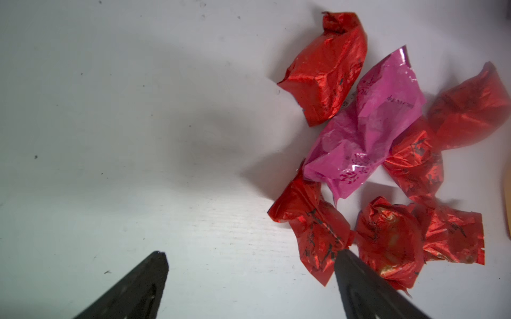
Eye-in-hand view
From the end effector fingertips to the red packet at (x=323, y=71) it is 13 centimeters.
